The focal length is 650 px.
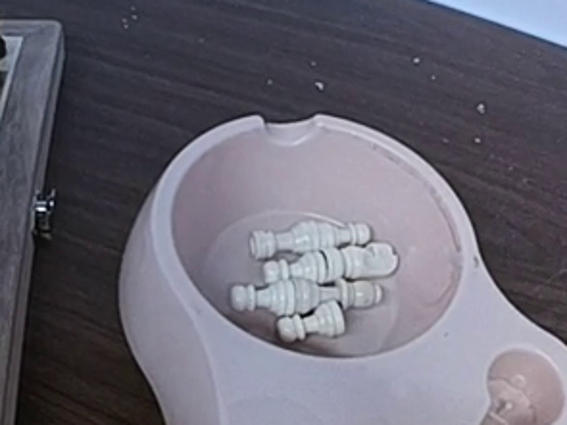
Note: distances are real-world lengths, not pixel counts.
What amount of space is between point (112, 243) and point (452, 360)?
16.4 centimetres

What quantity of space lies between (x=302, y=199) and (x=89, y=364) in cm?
12.9

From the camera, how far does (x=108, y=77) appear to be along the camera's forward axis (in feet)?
1.24

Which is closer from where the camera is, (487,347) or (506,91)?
(487,347)

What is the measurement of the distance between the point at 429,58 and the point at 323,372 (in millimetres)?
303

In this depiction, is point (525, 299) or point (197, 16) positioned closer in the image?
point (525, 299)

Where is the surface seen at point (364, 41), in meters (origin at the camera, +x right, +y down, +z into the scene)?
(0.059, -0.121, 0.456)

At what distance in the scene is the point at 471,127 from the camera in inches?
16.16

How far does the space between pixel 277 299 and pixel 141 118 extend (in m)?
0.14

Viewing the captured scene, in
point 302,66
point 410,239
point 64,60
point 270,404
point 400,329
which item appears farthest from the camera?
point 302,66

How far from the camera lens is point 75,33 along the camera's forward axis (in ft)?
1.32

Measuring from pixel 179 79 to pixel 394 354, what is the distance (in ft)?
0.76

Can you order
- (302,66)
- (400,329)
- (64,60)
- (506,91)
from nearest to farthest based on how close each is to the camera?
(400,329) → (64,60) → (302,66) → (506,91)

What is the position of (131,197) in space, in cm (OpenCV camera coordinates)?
(-7.6, -0.8, 32.1)

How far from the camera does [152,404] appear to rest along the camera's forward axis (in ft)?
0.82

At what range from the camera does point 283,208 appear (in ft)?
1.04

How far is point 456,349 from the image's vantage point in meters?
0.23

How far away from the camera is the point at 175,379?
23.4 cm

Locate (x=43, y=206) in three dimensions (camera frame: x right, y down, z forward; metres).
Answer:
(-0.110, -0.002, 0.286)

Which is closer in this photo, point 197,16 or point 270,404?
point 270,404

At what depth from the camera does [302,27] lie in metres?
0.45

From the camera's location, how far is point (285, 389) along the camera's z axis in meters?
0.21

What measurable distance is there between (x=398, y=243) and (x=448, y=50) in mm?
218
